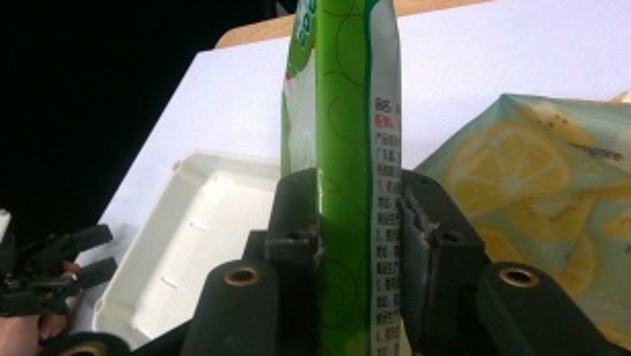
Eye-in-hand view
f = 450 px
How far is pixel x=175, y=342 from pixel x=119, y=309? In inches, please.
Looks like 17.1 in.

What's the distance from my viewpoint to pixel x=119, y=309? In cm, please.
Roughly 44.9 cm.

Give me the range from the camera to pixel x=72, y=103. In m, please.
Roughly 1.134 m.

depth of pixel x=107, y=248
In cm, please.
The depth is 56.2 cm.

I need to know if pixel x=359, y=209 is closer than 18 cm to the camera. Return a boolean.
true

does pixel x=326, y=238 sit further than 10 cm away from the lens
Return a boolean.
false

